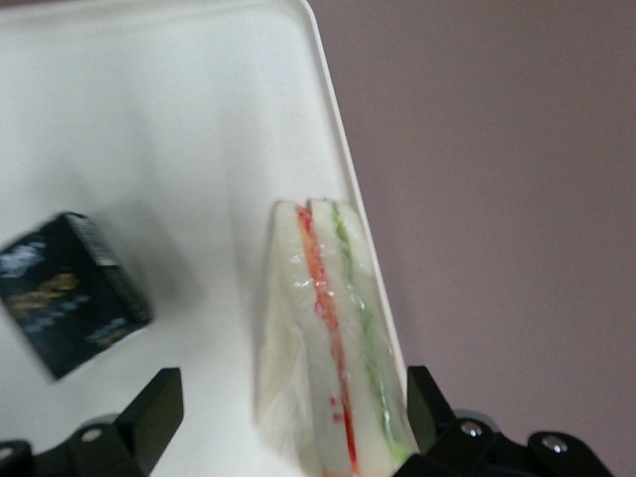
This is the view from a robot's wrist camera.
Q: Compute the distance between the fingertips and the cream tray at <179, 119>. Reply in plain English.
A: Approximately 0.176 m.
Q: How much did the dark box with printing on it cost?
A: I can't tell its price from the photo.
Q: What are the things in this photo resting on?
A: They are resting on a white or cream tray, which sits on a plain mauve-brown surface.
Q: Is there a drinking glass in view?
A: No, there is no drinking glass in view.
